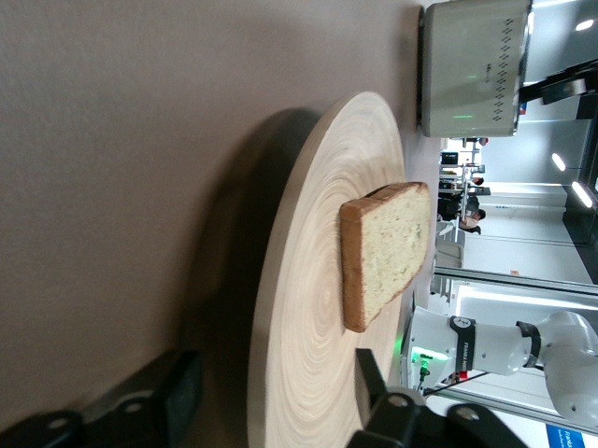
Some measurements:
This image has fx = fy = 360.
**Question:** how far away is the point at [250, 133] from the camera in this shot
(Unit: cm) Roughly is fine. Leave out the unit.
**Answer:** 19

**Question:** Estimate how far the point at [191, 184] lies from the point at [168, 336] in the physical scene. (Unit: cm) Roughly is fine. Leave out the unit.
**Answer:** 6

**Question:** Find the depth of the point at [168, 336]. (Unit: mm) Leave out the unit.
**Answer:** 149

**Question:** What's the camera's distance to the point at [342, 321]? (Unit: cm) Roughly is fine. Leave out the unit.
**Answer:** 32

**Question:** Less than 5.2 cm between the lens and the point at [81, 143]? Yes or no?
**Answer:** no

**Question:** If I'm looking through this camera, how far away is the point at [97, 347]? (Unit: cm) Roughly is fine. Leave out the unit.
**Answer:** 12

